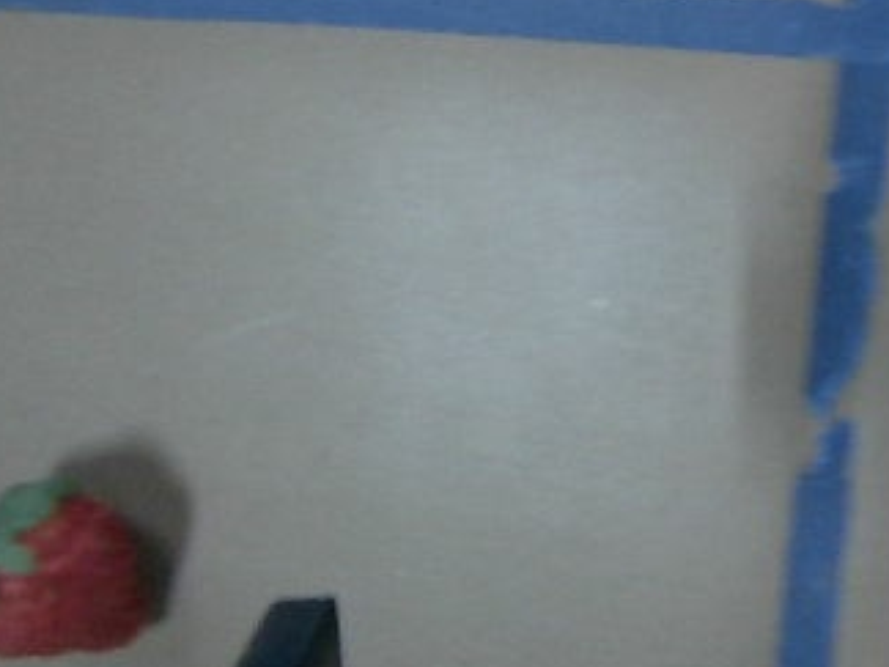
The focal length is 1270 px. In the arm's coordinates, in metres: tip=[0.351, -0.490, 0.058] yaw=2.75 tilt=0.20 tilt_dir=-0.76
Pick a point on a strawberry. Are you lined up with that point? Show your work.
Strawberry: pixel (45, 577)
Where the gripper would land: (760, 495)
Offset right in the picture: about -0.129 m
Offset up in the picture: about -0.018 m
Picture right, in the arm's axes = (cos(yaw), sin(yaw)) = (cos(2.75), sin(2.75)) = (-0.924, 0.382)
Picture up, in the arm's axes = (-sin(yaw), cos(yaw)) = (-0.382, -0.924)
Move = offset right * picture right + offset up * picture up = -0.129 * (-0.924, 0.382) + (-0.018) * (-0.382, -0.924) = (0.126, -0.033) m
New position = tip + move = (0.351, -0.490) + (0.126, -0.033) = (0.477, -0.523) m
Length of the move = sqrt(0.126^2 + (-0.033)^2) = 0.130 m
Lined up (within 0.02 m)? 0.130 >= 0.02, so no
